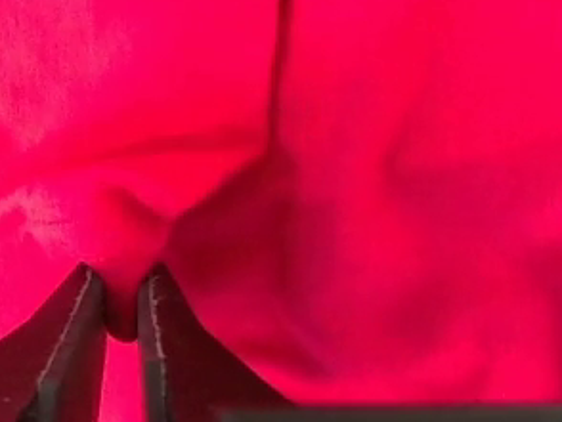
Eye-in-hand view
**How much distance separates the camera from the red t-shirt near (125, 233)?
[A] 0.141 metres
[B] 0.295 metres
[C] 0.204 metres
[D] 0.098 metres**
[A]

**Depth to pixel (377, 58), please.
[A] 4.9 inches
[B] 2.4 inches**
[A]

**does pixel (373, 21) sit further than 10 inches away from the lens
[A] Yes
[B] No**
[B]

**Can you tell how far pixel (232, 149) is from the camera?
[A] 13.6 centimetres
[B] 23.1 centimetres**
[A]

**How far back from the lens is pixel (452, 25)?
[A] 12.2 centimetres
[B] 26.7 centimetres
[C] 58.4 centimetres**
[A]

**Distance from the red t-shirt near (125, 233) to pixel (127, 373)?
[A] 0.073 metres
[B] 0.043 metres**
[B]

